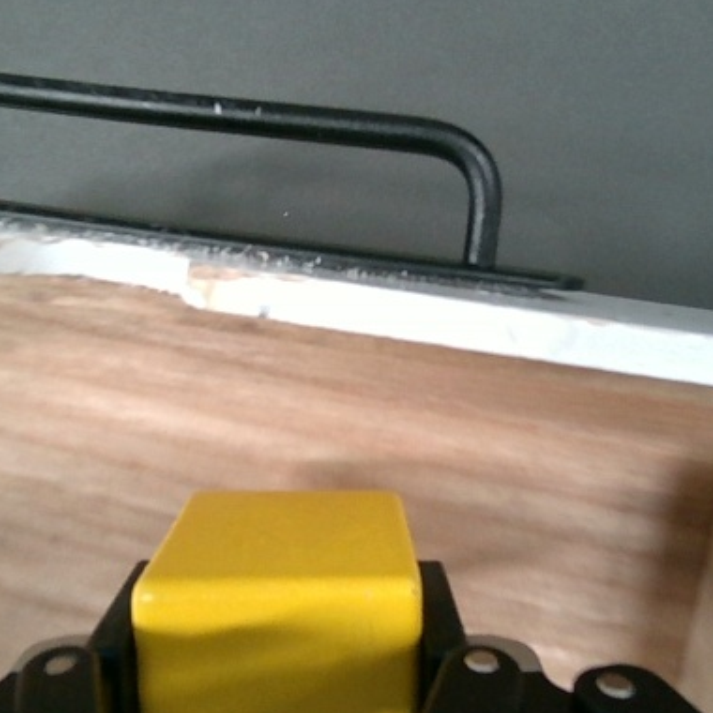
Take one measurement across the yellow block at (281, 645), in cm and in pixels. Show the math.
True span ≈ 4.6 cm
Endpoints: (137, 645), (417, 645)
Span in the image = 417 - 137 = 280 px
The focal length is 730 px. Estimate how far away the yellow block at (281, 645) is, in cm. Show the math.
Depth = focal length * true span / span in the image = 730 * 4.6 / 280 = 12.0 cm
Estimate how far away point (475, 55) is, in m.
0.28
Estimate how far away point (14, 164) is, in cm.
30.9
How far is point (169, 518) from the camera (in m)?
0.21
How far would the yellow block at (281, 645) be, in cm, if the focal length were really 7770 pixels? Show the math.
Depth = focal length * true span / span in the image = 7770 * 4.6 / 280 = 127.7 cm
